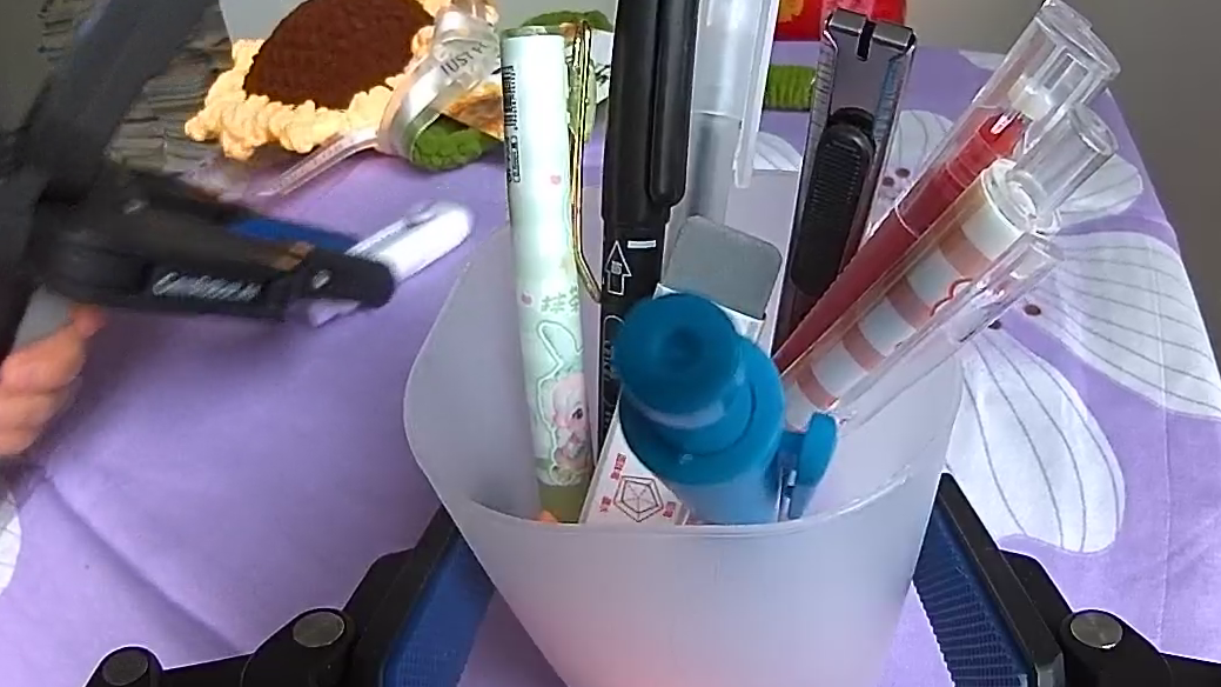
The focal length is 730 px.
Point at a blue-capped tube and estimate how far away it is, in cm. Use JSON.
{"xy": [702, 397], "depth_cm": 7.0}
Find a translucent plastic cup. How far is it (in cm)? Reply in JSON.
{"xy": [709, 646], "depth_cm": 8.5}
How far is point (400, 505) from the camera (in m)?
0.18
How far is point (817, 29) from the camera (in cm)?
45.8
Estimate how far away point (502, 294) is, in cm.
11.0
